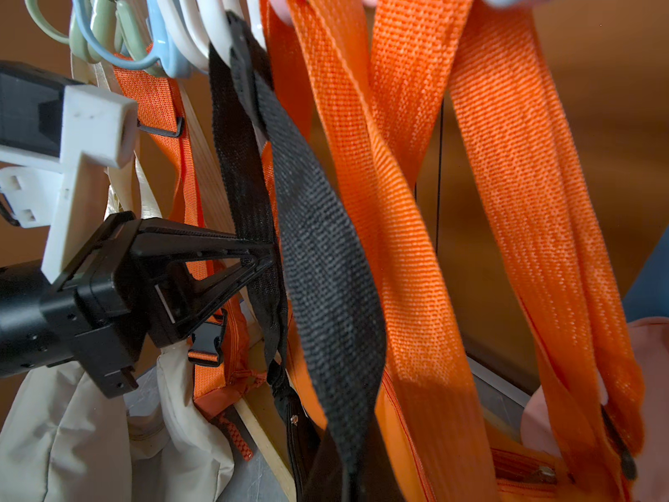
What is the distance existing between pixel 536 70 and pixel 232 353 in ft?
1.42

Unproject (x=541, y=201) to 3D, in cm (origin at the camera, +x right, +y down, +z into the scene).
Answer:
(6.4, -1.4, 8.2)

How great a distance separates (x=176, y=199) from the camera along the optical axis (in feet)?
1.01

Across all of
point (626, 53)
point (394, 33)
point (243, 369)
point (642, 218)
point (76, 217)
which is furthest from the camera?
point (243, 369)

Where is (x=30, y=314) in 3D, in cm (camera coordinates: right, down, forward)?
(-15.0, 2.9, 15.0)

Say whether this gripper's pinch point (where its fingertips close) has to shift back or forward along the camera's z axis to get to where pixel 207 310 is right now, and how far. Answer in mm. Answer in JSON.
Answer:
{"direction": "forward", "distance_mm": 101}

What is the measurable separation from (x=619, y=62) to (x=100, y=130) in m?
0.33

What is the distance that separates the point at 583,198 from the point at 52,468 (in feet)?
1.44

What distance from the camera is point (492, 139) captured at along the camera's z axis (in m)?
0.08

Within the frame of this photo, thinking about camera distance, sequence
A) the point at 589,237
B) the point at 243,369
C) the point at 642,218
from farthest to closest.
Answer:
the point at 243,369
the point at 642,218
the point at 589,237

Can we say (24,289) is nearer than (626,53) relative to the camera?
Yes

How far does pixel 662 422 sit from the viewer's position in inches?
8.41

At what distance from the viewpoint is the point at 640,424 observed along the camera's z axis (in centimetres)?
10.9

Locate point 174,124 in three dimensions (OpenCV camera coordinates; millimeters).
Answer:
(-143, -106, 260)

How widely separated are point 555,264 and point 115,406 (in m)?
0.44

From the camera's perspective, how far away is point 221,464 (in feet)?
1.27

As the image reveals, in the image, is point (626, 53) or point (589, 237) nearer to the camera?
point (589, 237)

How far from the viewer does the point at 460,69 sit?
73 millimetres

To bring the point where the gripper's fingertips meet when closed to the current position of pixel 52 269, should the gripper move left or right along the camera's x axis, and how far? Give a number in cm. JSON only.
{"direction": "left", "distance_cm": 14.8}

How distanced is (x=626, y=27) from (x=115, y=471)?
0.59 m

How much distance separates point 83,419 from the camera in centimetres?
30.8

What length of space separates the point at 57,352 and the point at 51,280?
0.121 ft

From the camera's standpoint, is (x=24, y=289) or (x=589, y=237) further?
(x=24, y=289)

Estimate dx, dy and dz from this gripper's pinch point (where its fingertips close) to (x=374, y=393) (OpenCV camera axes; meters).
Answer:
(0.002, -0.017, -0.030)

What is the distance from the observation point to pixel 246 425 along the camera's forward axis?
0.42 meters

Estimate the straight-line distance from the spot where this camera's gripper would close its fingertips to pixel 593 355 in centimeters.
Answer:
8.9

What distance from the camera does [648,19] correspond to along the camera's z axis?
0.17 metres
